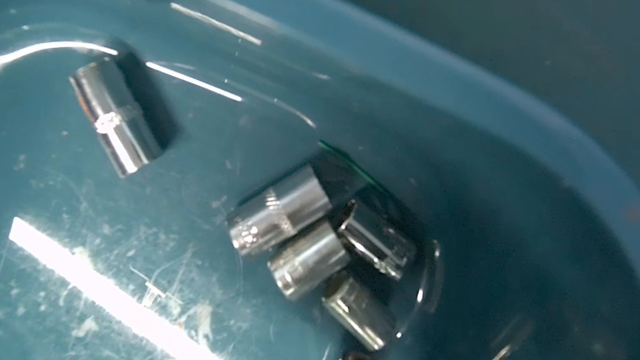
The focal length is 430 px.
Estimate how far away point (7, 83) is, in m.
0.106
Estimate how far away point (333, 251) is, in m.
0.109
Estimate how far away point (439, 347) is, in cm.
11.2
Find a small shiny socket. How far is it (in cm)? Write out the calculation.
Position in the image: (104, 93)
Opposite edges: (94, 127), (138, 104)
Span in pixels = sqrt((138 - 94)**2 + (127 - 104)**2) = 50 px
True span ~ 1.1 cm
Depth = focal length * true span / span in pixels = 430 * 1.1 / 50 = 9.5 cm
